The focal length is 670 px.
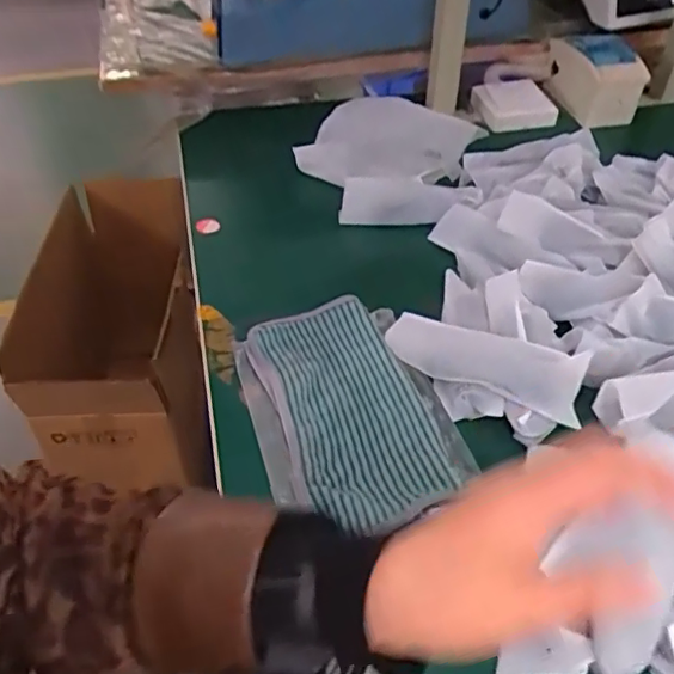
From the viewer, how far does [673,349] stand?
53.7 cm

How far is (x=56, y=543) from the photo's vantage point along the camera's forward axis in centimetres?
31.2

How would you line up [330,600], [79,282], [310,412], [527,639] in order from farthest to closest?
[79,282]
[310,412]
[527,639]
[330,600]

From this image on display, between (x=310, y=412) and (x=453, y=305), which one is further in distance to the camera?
(x=453, y=305)

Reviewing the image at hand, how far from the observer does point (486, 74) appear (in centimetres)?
90.3

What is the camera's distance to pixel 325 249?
75.4 cm

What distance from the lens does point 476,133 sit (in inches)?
32.57

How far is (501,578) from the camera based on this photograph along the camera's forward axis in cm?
25.7

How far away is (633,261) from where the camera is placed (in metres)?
0.61

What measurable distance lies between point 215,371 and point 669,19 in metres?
0.78

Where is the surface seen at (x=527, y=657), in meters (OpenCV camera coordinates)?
(0.108, 0.182, 0.383)

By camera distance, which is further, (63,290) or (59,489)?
(63,290)

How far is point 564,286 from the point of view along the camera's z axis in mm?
590

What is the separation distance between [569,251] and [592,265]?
24 millimetres

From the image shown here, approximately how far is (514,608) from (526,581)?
0.44 inches

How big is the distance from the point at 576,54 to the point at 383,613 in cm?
82.7

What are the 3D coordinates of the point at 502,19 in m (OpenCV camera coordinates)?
(0.212, -0.406, 0.864)

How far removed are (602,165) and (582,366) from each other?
33.8 cm

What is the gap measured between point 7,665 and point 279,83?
2.323 feet

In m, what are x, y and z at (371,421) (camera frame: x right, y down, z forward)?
(0.026, 0.065, 0.521)

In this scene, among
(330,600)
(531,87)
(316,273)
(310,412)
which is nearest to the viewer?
(330,600)

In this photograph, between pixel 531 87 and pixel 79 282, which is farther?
pixel 79 282

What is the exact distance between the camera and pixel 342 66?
2.717 ft
